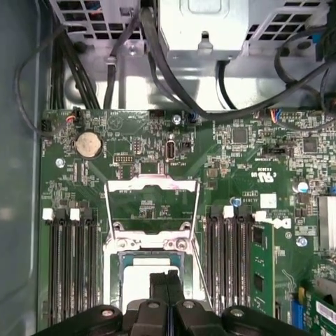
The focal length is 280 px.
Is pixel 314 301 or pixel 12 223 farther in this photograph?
pixel 314 301

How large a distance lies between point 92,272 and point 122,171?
0.083 meters

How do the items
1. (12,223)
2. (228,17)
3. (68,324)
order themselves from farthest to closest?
1. (12,223)
2. (228,17)
3. (68,324)

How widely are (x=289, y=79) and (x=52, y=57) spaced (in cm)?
19.9

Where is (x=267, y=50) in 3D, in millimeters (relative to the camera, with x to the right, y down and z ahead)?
(89, -105, 254)

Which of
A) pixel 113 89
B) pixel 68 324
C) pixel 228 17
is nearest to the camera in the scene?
pixel 68 324

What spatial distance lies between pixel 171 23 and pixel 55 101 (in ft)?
0.446

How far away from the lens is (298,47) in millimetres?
256

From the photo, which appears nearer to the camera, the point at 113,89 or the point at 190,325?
the point at 190,325

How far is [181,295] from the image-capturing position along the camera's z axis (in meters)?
0.125

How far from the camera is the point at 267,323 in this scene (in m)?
0.097

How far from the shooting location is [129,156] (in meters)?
0.224

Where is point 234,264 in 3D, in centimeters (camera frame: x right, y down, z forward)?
(5.1, 7.5, 21.9)

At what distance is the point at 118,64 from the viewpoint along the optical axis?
0.245 m

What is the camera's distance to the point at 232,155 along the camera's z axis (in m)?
0.230

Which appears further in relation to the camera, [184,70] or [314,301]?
[184,70]

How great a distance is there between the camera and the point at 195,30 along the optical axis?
0.492 feet

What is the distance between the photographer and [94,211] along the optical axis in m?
0.219

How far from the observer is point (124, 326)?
0.321ft

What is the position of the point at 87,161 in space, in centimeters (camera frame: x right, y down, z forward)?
(-6.6, -0.5, 22.2)

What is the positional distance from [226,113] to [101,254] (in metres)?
0.149

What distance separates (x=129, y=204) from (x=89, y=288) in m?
0.072

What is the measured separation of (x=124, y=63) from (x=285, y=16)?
13.1 cm
